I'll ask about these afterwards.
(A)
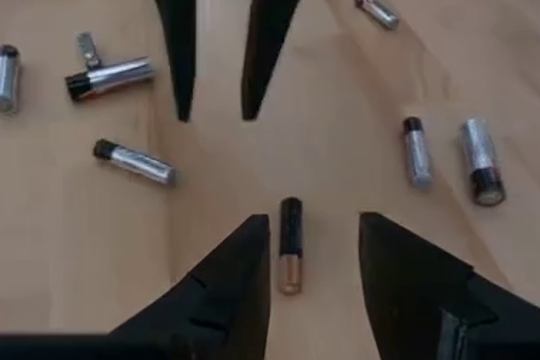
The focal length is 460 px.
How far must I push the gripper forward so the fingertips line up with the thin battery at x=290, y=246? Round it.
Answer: Counting only the direction the gripper points, the thin battery at x=290, y=246 is ahead of the jaw tips by 0.08 meters.
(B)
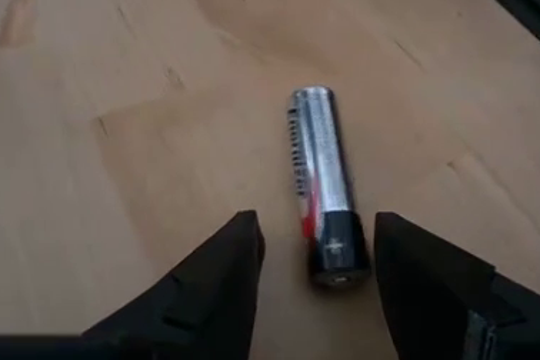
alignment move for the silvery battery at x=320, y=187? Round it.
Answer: For a straight-on approach to the silvery battery at x=320, y=187, shift the end effector 0.00 meters right and 0.01 meters up.
